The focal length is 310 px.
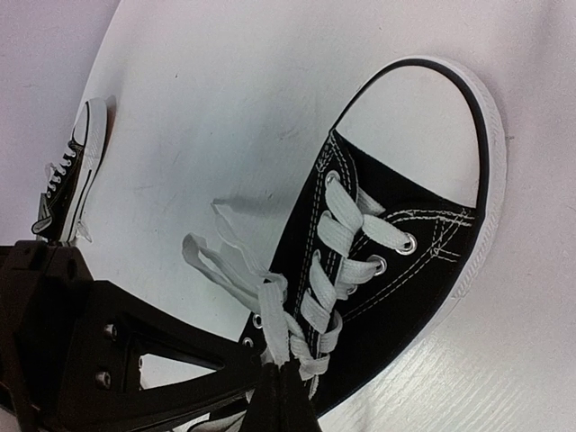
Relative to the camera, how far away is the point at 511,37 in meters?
0.109

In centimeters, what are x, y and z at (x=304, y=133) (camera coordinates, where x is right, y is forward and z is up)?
(1.4, 18.2, 5.0)

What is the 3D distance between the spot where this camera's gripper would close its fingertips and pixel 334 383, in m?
0.057

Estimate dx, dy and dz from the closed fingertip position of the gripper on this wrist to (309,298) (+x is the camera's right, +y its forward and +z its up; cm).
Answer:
(0.9, 2.7, 1.9)

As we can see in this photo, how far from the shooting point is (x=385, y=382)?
14.6cm

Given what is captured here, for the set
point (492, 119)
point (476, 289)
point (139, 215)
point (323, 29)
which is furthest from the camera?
point (139, 215)

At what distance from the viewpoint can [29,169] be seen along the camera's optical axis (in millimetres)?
478

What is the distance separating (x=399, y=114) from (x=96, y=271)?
0.422 meters

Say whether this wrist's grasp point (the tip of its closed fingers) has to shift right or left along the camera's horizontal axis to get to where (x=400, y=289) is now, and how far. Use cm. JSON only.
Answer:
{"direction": "right", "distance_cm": 4.6}

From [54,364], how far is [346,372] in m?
0.126

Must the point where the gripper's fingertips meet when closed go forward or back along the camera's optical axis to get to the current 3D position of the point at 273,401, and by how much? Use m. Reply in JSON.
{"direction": "back", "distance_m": 0.024}

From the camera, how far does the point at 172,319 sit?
122 mm

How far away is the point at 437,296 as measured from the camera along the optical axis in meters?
0.111

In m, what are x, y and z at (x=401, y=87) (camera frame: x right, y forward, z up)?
(0.047, 0.109, 0.051)

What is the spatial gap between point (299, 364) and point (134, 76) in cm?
37.1

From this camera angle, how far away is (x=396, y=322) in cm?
12.0

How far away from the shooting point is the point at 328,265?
0.119m

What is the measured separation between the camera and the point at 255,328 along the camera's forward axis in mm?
158

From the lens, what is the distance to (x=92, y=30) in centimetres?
42.4

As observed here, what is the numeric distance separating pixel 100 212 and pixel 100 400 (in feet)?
1.135

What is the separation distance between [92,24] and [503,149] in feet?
2.058

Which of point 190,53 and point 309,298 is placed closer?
point 309,298

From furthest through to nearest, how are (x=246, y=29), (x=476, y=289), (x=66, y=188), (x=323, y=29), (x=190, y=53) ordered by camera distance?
(x=66, y=188), (x=190, y=53), (x=246, y=29), (x=323, y=29), (x=476, y=289)

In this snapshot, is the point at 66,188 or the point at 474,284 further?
the point at 66,188

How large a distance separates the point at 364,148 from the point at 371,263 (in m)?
0.045

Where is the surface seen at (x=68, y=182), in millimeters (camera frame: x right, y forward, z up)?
(-301, 368, 49)
